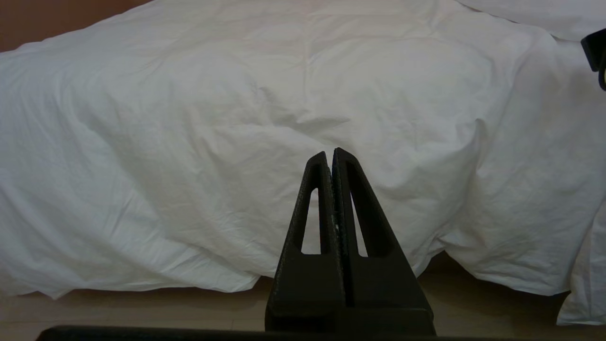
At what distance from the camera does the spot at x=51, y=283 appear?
64.9 cm
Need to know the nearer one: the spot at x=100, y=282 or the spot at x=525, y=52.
the spot at x=525, y=52
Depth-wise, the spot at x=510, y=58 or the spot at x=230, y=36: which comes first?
the spot at x=510, y=58
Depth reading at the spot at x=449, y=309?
80.3 cm
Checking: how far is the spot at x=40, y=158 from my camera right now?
55.3 cm
